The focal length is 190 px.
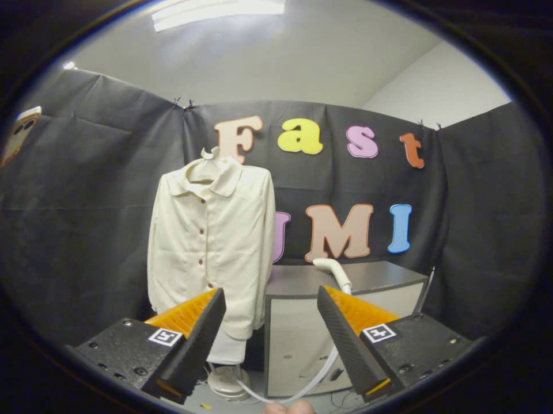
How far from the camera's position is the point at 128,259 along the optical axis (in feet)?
1.77

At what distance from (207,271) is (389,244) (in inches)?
35.38

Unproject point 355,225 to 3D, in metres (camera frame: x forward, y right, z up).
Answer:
(0.885, 0.398, -0.105)

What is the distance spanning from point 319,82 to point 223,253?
2.20 metres

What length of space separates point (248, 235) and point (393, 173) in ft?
2.94

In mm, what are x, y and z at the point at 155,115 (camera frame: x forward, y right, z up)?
(688, -602, 537)

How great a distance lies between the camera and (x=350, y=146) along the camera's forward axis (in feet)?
3.02

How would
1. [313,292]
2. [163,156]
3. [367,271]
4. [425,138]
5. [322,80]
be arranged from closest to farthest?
1. [313,292]
2. [367,271]
3. [163,156]
4. [425,138]
5. [322,80]

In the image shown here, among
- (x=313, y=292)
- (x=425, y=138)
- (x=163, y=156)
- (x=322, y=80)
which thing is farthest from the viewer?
(x=322, y=80)

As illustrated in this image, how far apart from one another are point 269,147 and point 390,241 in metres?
0.85

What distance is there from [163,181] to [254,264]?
1.420ft

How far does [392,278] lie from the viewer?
19.11 inches

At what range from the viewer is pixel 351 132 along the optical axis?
932 millimetres

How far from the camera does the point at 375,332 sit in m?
0.07

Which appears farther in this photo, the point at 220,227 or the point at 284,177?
the point at 284,177

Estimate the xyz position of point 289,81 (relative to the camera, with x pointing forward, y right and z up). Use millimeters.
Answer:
(1651, 147, 1617)

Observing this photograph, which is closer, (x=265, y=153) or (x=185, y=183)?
(x=185, y=183)

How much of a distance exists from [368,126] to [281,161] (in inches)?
24.12

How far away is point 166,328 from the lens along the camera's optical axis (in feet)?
0.24

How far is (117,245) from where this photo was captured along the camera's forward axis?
511mm

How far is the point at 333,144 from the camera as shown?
92.2 centimetres

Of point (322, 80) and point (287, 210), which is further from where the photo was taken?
point (322, 80)

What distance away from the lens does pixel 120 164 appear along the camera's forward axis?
54.4 centimetres
